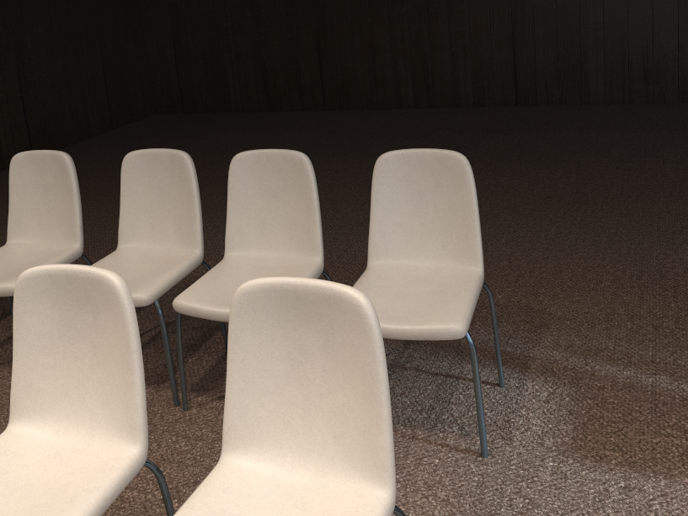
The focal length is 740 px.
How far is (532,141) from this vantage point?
615cm

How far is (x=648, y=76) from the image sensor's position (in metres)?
6.97

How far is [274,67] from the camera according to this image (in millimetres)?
8306

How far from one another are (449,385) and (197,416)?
37.5 inches

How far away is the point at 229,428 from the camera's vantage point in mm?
1840

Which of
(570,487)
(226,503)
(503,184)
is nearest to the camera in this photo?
(226,503)

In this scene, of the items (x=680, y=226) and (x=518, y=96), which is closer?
(x=680, y=226)

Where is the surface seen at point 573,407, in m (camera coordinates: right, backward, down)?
(0.80, -2.75, 0.51)

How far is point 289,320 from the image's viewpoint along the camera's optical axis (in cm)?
176

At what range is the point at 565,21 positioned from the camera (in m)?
7.02

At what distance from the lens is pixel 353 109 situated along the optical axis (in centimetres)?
817

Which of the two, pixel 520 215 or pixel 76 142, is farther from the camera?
pixel 76 142

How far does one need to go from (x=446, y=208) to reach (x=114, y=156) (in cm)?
516

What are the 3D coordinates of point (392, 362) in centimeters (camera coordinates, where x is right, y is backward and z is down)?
(20, -312, 41)

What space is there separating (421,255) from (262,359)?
113cm

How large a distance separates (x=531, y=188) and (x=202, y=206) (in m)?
2.30

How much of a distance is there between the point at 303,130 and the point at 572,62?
9.01 feet

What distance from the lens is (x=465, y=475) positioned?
247 centimetres

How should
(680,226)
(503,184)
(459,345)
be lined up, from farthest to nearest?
(503,184), (680,226), (459,345)

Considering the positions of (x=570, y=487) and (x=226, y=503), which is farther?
(x=570, y=487)

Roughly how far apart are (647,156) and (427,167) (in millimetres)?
3355

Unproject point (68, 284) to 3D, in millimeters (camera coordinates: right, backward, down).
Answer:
(-717, -1934, 68)

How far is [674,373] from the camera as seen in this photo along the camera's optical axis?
9.48 ft
